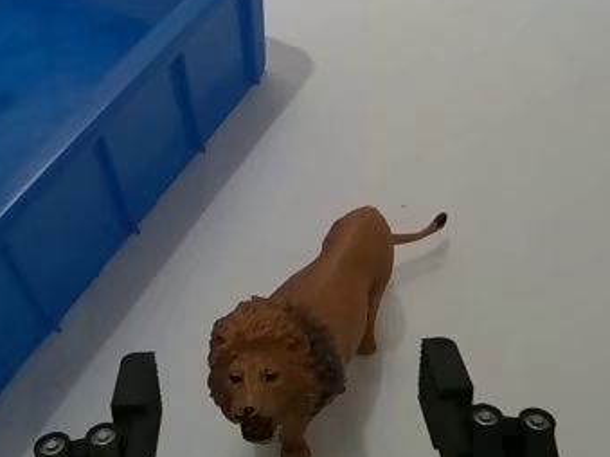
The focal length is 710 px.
lion doll pixel	column 308, row 326
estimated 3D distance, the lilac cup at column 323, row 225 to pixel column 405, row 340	not in this picture
camera depth of pixel column 418, row 184	28.8 cm
